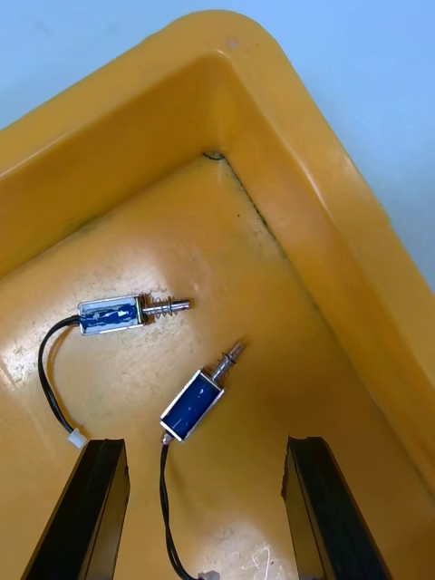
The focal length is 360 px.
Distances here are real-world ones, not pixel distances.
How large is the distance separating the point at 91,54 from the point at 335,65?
129mm

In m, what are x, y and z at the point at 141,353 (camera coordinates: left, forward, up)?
(0.034, 0.179, -0.037)

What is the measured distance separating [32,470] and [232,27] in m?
0.21

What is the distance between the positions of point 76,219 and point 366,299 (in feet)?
0.44

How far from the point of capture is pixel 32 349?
18.2cm

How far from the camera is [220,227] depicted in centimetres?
18.0

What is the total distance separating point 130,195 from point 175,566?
0.19 metres

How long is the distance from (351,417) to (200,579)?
10.9 cm

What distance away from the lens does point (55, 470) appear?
0.18 metres

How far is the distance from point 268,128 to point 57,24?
153 millimetres

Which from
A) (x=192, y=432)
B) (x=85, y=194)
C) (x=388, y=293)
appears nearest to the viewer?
(x=388, y=293)

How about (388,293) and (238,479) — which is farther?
(238,479)

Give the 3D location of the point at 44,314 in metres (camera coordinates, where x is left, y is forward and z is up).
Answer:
(0.084, 0.182, -0.017)

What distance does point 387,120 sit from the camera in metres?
0.18

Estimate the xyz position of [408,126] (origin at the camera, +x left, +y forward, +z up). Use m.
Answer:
(-0.102, 0.180, 0.079)

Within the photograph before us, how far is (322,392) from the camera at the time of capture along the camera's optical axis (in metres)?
0.17

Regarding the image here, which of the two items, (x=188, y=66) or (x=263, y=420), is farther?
(x=263, y=420)

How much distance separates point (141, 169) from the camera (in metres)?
0.16

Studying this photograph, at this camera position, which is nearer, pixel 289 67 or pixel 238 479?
pixel 289 67

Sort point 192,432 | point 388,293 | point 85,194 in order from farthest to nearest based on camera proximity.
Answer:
point 192,432
point 85,194
point 388,293

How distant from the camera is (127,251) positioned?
0.18 m

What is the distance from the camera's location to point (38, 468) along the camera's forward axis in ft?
0.59

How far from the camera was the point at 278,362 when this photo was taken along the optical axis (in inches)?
6.95
